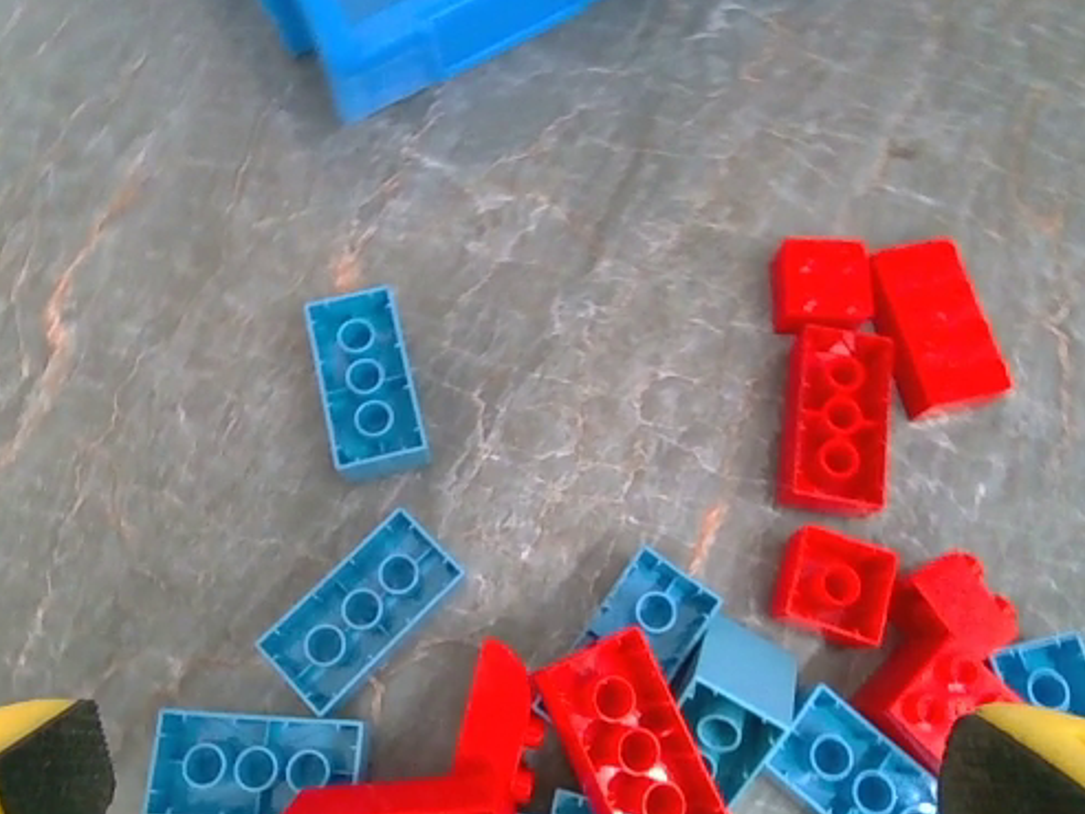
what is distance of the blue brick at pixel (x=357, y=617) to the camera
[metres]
roughly 0.286 metres
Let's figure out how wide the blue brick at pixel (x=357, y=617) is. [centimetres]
roughly 3.3 centimetres
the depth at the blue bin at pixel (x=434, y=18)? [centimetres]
roughly 31.4 centimetres
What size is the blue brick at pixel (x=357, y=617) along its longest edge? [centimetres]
roughly 6.5 centimetres
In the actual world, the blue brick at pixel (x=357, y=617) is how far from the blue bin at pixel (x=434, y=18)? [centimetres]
roughly 21.5 centimetres
